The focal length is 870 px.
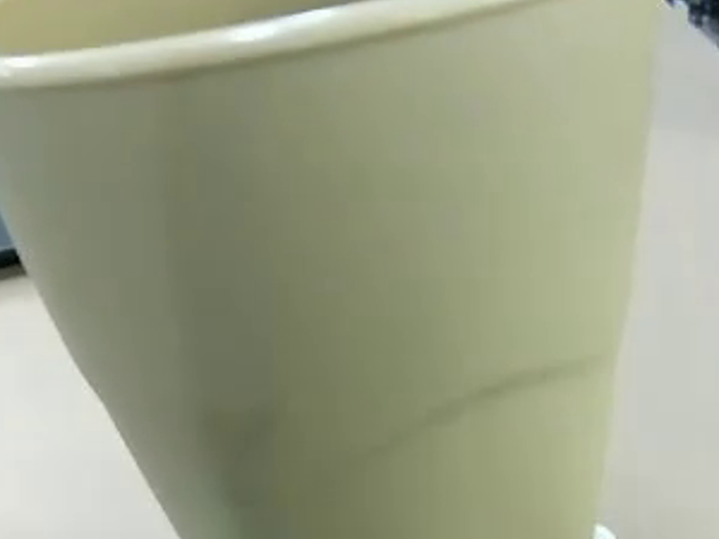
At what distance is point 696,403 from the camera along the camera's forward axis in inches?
9.31

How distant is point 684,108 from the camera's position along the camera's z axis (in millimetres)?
399

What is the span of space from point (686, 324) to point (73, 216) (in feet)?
0.78

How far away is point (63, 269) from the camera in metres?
0.07

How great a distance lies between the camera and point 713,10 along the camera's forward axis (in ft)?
9.00

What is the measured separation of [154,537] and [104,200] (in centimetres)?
19.5

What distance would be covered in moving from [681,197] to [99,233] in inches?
12.02

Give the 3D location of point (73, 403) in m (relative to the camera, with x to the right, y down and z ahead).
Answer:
(-0.103, 0.046, 0.296)

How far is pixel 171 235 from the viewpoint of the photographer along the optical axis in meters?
0.06

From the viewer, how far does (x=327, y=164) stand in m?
0.06

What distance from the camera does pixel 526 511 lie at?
9.7 cm

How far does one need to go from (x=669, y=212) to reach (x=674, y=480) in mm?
140

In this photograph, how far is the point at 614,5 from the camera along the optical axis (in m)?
0.06

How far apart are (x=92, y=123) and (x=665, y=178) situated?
32.5cm

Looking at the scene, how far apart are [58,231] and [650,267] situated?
0.26 meters

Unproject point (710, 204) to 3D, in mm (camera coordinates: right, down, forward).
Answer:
(139, -27, 325)

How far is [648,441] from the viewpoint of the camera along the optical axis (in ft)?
0.75

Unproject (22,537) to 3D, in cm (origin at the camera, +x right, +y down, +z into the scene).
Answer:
(-10.5, 8.0, 24.5)
